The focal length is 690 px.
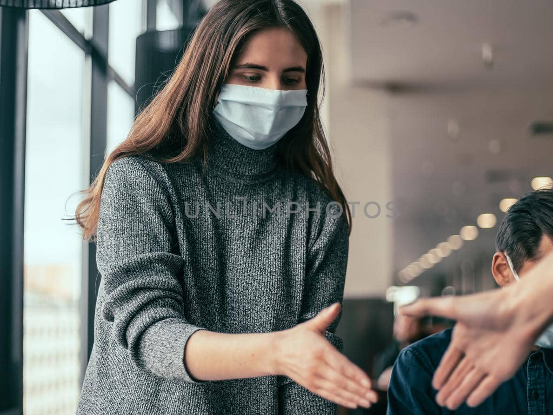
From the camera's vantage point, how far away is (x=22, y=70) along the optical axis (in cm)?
221

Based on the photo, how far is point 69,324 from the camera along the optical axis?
291 centimetres

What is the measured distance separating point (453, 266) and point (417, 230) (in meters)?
13.3

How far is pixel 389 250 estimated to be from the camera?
6838 millimetres

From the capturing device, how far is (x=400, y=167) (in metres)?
9.84

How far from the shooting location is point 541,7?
4.85 metres

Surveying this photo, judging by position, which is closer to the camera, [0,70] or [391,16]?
[0,70]

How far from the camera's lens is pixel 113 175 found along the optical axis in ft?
3.80

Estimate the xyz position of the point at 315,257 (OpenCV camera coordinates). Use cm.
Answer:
(7, 10, 130)

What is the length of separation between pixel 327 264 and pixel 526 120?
7.31 meters

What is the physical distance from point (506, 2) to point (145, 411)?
14.5 feet

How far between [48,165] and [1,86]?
1.54 ft

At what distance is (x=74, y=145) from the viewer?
2922 millimetres

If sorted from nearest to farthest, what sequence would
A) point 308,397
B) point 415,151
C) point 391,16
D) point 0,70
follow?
point 308,397 → point 0,70 → point 391,16 → point 415,151

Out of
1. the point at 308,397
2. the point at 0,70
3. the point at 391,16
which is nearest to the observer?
the point at 308,397

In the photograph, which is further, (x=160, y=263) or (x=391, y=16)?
(x=391, y=16)

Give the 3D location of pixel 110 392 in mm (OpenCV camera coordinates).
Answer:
(-278, 310, 1152)

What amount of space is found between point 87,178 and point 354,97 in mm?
4388

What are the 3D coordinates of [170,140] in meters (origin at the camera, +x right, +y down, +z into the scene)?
(-0.20, -0.12, 1.28)

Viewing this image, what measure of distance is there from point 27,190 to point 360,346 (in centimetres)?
539

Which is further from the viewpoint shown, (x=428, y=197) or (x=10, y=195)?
(x=428, y=197)

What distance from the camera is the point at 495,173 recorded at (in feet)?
34.4

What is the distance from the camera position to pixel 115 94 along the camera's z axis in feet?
11.1
